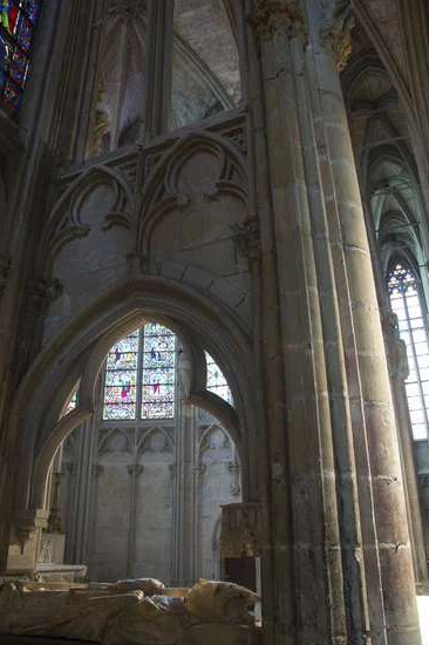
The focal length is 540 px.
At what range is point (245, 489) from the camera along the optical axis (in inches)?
179

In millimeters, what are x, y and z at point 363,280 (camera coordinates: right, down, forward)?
(1228, -341, 4458)

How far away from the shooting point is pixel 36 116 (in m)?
7.58

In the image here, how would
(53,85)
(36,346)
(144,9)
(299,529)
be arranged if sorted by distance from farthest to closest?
(144,9) → (53,85) → (36,346) → (299,529)

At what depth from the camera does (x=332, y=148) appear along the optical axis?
4962 mm

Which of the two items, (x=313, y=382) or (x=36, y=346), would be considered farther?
(x=36, y=346)

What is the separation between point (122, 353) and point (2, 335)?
864 centimetres

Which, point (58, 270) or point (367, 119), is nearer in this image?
point (58, 270)

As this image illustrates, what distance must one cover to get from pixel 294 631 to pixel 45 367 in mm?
3968

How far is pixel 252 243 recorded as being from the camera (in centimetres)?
494

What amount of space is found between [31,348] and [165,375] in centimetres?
797

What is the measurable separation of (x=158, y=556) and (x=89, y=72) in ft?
33.2

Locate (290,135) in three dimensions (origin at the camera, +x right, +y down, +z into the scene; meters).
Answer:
(0.68, -1.67, 4.87)

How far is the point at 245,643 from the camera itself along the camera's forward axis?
3.90 metres

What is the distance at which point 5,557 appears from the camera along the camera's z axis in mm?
5432

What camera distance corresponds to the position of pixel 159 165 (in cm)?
649

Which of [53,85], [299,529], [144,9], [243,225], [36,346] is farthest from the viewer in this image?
[144,9]

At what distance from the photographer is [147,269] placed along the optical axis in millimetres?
6078

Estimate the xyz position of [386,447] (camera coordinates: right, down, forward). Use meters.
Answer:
(1.26, 0.92, 3.97)

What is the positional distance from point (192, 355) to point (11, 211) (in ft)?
10.3

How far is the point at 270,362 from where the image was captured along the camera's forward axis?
4187mm

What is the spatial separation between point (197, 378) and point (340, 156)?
2542 mm

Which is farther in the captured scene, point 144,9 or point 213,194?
point 144,9
